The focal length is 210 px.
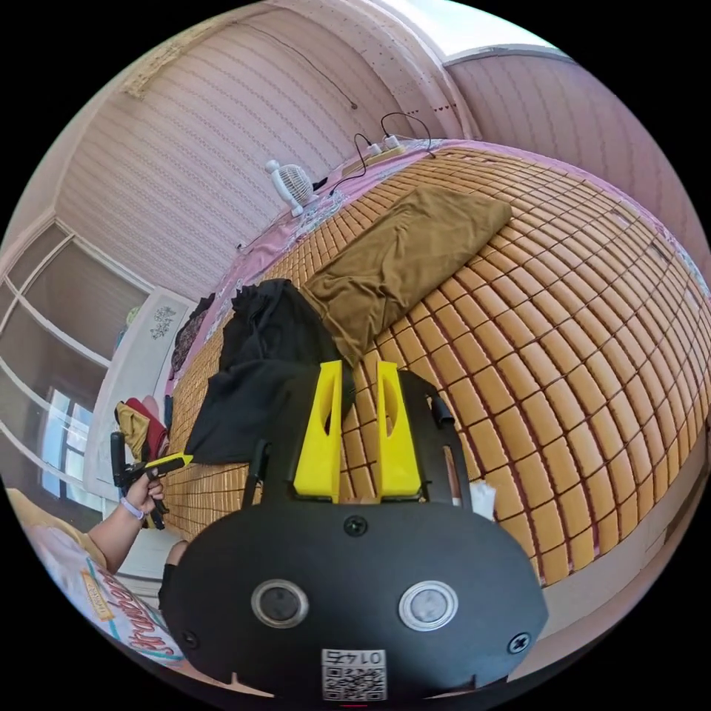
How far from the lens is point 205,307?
1.34 metres

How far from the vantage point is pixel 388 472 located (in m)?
0.06

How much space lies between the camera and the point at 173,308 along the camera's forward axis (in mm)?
1569

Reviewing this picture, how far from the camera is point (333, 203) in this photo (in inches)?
26.18

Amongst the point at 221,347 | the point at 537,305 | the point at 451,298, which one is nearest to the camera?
the point at 537,305

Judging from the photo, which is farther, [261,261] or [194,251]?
[194,251]

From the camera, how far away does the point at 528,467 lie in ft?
0.39

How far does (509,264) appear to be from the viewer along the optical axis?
19.3cm

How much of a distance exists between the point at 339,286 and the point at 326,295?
3.8 centimetres

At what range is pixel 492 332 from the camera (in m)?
0.18

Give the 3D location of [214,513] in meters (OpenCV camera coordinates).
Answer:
(-0.306, 0.327, 0.315)

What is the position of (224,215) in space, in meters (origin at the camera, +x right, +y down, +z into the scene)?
(-1.114, -1.247, 1.295)

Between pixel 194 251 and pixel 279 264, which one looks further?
pixel 194 251

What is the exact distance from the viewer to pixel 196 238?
1.35 meters

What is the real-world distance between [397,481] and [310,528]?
0.100 ft

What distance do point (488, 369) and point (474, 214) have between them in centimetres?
23.9

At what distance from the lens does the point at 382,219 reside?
13.66 inches

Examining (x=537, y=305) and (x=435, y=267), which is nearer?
(x=537, y=305)

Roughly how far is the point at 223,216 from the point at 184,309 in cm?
101.2

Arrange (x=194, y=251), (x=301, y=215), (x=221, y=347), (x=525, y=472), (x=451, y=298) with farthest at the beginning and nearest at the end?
(x=194, y=251), (x=301, y=215), (x=221, y=347), (x=451, y=298), (x=525, y=472)

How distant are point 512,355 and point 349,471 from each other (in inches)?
7.99

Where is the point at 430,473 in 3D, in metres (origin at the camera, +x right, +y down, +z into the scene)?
(0.025, 0.037, 0.061)

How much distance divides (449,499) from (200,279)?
246.0 cm
